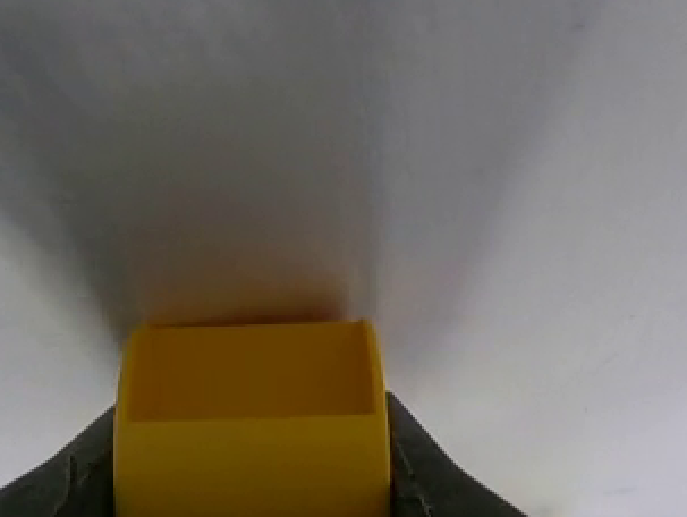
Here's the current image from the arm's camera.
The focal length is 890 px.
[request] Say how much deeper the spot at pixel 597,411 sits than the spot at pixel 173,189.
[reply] 0.111 metres
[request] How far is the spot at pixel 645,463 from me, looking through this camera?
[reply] 0.268 metres
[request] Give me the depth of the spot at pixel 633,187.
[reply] 0.110 metres
